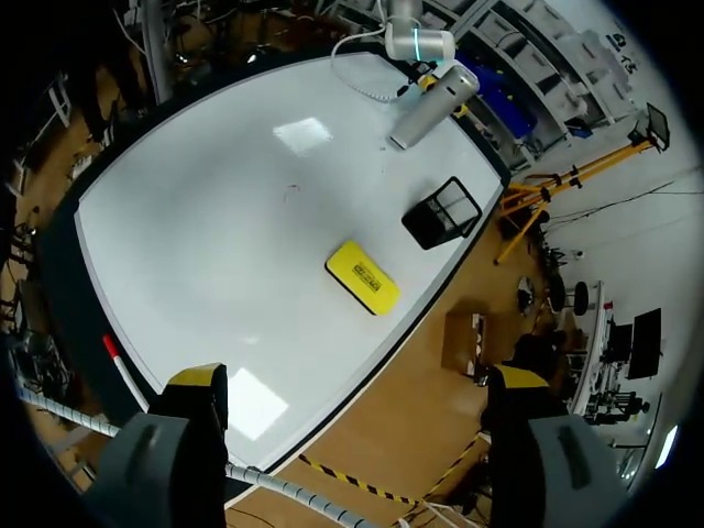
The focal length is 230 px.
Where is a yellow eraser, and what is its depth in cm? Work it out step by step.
Location: (350, 266)
Edges: (336, 251), (392, 306)
Apparent size = sqrt((392 - 336)^2 + (306 - 251)^2) = 78 px
True size: about 10.9 cm
Distance = focal length * true size / apparent size = 230 * 10.9 / 78 = 32.1 cm
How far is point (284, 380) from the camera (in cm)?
27.7
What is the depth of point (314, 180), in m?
0.34
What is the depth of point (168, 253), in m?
0.25
